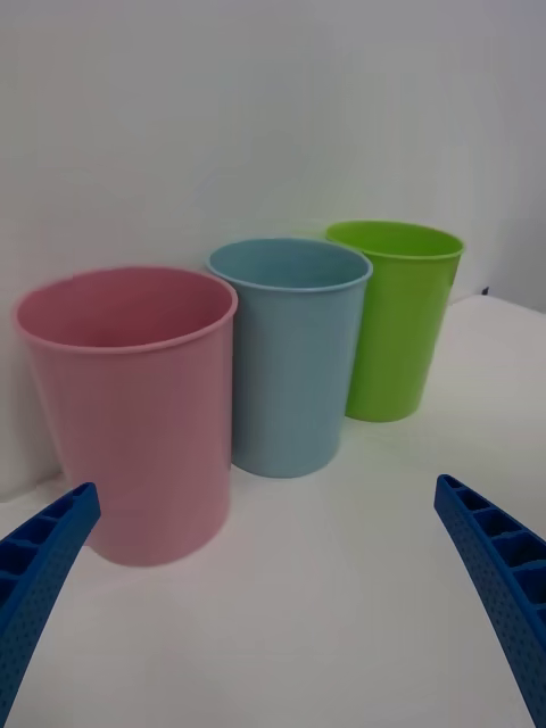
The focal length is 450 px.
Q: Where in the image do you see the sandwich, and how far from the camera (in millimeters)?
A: I can't find the sandwich in this picture.
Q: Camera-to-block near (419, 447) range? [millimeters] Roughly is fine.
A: No block in view, so I can't say.
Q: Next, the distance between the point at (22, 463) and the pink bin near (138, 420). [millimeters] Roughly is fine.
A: approximately 220 mm
